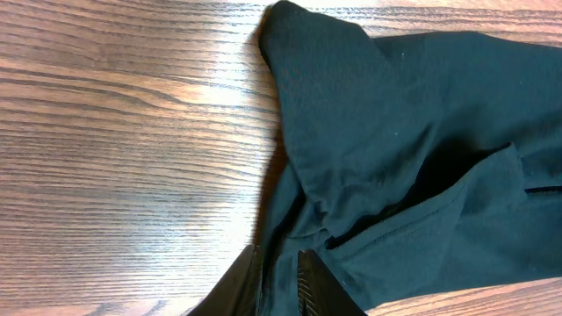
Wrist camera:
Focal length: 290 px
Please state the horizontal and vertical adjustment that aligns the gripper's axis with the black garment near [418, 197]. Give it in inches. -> right by 4.2 and down by 2.0
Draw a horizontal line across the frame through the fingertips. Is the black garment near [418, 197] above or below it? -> above
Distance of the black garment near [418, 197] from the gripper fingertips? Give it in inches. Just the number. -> 6.4
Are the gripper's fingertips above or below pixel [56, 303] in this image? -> above
